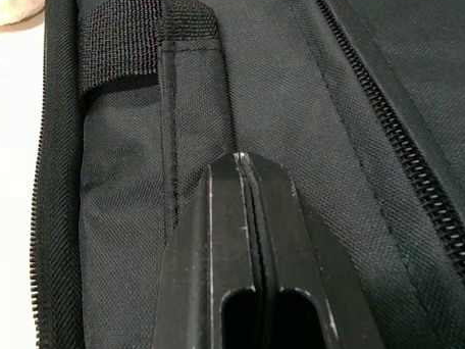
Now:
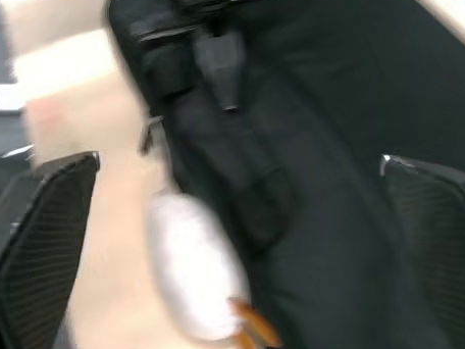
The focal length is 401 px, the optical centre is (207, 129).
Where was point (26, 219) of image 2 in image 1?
on the gripper
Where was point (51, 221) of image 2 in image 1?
on the gripper
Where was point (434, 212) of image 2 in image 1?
on the gripper
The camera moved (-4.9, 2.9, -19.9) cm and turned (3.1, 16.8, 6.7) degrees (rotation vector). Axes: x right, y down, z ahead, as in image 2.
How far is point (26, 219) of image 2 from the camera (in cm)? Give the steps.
In image 1: it moves with the camera, so can't triangulate
Depth by eye ≈ 6.5 cm
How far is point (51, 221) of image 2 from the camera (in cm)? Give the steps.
In image 1: it moves with the camera, so can't triangulate
Depth by eye ≈ 7.3 cm
